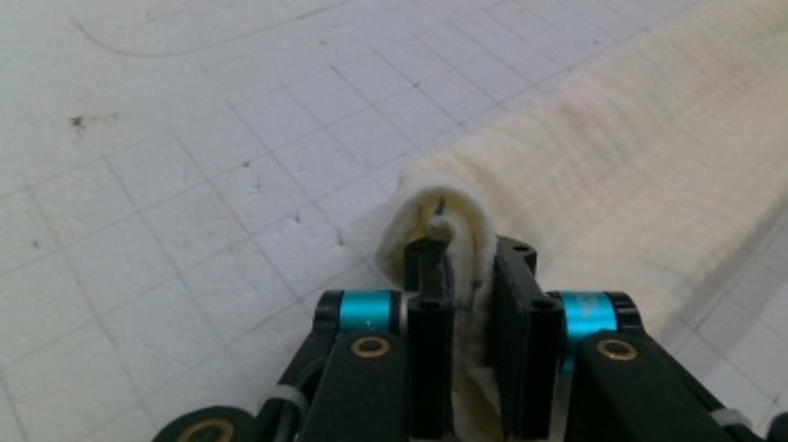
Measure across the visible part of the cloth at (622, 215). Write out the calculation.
Actual span: about 7.6 cm
Endpoints: (495, 123), (709, 278)
Span in pixels = sqrt((709 - 495)^2 + (278 - 123)^2) = 264 px
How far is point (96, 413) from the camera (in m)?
0.10
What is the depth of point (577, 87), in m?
0.17
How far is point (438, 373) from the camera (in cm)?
7.9
